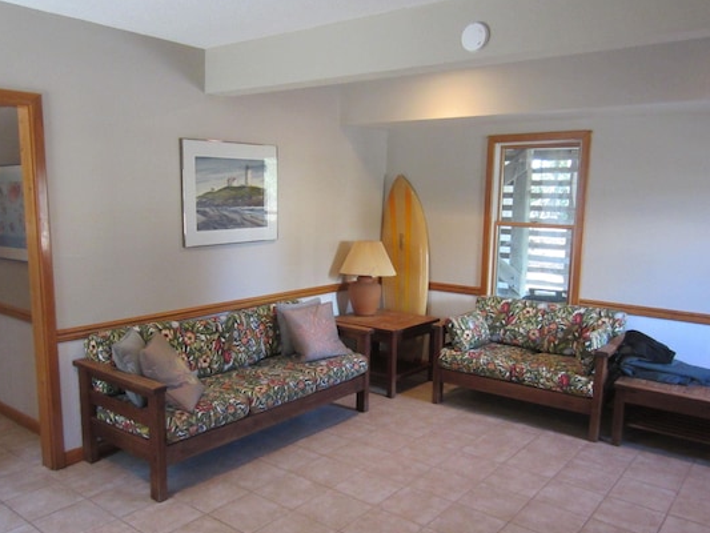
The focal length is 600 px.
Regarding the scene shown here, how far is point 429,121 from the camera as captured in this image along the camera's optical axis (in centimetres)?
464

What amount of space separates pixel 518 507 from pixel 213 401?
5.50ft

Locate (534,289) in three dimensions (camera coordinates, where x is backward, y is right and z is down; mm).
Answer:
(-4996, 1491, 195)

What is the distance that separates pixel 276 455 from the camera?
356 centimetres

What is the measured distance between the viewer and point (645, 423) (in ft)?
12.4

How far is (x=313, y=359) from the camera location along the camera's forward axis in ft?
13.3

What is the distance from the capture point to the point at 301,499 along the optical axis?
3.04 metres

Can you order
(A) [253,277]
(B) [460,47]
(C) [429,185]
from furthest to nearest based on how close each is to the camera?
(C) [429,185], (A) [253,277], (B) [460,47]

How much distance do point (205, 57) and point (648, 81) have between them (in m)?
2.77

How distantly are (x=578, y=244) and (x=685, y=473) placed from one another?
5.95 feet

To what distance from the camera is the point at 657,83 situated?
3.71 m

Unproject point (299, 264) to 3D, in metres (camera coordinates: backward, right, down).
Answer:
(-4.82, -0.45, -0.01)

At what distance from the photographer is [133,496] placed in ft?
9.92

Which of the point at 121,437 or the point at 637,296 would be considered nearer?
the point at 121,437

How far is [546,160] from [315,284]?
6.94 feet

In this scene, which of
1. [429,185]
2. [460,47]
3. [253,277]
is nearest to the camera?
[460,47]

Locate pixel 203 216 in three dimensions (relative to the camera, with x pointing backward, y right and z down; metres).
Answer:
(-3.99, -1.01, -0.33)

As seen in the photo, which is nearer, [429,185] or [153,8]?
[153,8]

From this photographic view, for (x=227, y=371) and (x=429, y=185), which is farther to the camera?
(x=429, y=185)

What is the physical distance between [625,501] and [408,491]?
1122mm

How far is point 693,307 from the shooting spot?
13.8ft

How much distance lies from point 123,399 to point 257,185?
1.84 m

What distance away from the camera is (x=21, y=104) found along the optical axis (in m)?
3.07
